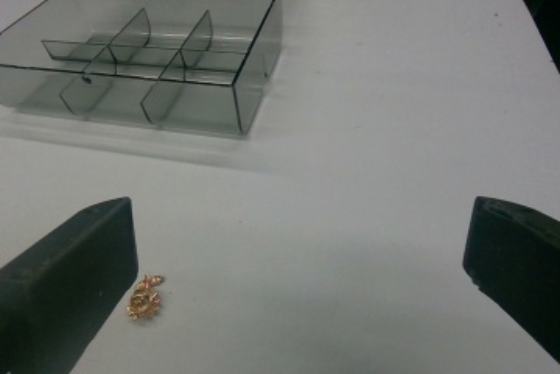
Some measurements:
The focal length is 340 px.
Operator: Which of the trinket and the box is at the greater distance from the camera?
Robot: The box.
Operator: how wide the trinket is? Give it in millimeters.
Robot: 14 millimetres.
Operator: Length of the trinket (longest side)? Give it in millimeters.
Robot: 20 millimetres.
